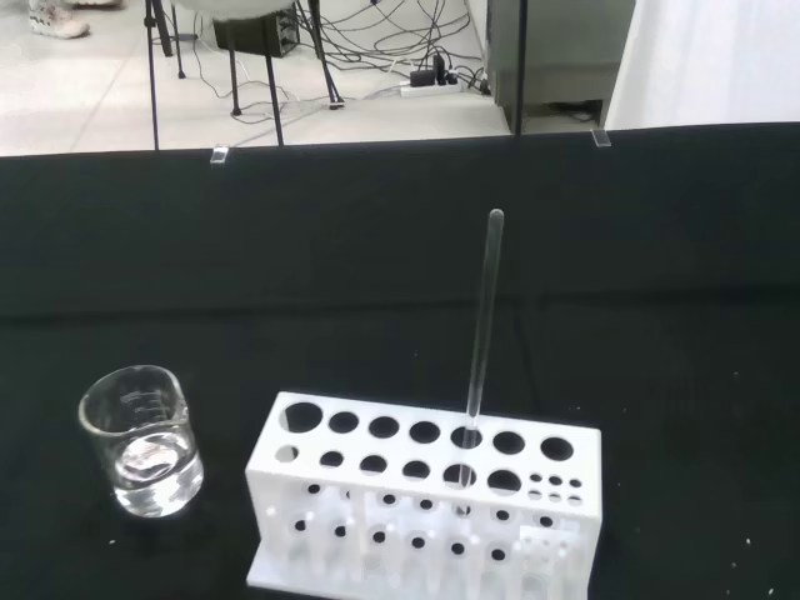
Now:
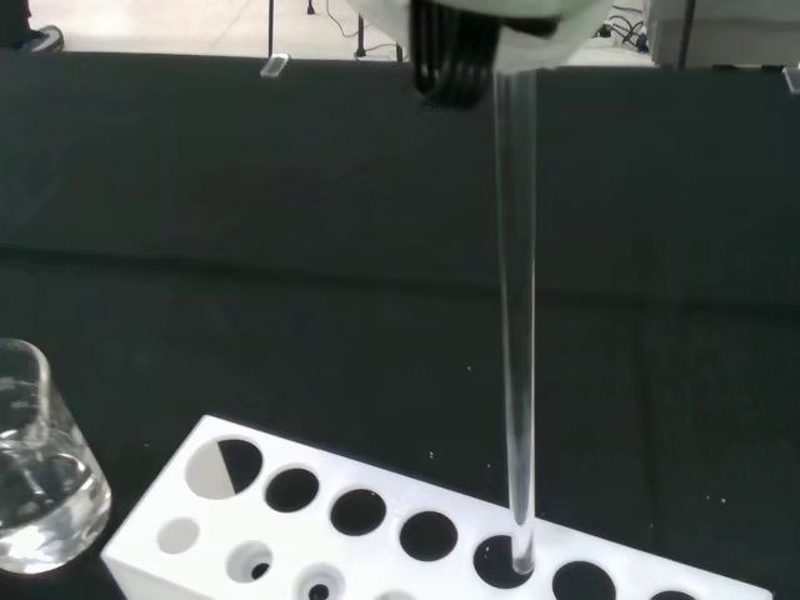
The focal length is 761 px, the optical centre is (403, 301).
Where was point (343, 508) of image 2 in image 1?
[374, 427]
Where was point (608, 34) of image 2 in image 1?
[455, 81]
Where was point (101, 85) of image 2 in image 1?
[81, 181]
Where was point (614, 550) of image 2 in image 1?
[521, 423]
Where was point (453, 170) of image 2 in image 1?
[375, 224]
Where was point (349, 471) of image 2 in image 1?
[373, 409]
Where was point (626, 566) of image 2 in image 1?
[528, 430]
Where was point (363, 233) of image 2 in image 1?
[322, 275]
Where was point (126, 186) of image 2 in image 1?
[133, 260]
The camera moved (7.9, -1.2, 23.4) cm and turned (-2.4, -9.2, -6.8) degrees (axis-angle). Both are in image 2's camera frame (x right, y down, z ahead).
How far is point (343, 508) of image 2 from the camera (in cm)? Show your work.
Same point in image 1: (374, 427)
Lens distortion: small
With the camera's turn undone = (374, 427) rotated by (2.4, 9.2, 6.8) degrees = (483, 398)
Disparity in x = 483 - 343 = 140 px
Pixels from centre = 483 - 403 = 80 px
Depth = (focal length * move right - pixels from centre * move ahead) / disparity = (761 * 7.9 - 80 * 23.4) / 140 = (6011.9 - 1872) / 140 = 4139.9 / 140 = 29.6 cm
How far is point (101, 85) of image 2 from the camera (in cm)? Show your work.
Same point in image 1: (81, 181)
Lens distortion: small
With the camera's turn undone = (81, 181) rotated by (2.4, 9.2, 6.8) degrees = (232, 126)
Disparity in x = 232 - 101 = 131 px
Pixels from centre = 232 - 403 = -171 px
Depth = (focal length * move right - pixels from centre * move ahead) / disparity = (761 * 7.9 - (-171) * 23.4) / 131 = (6011.9 - (-4001.4)) / 131 = 10013.3 / 131 = 76.4 cm
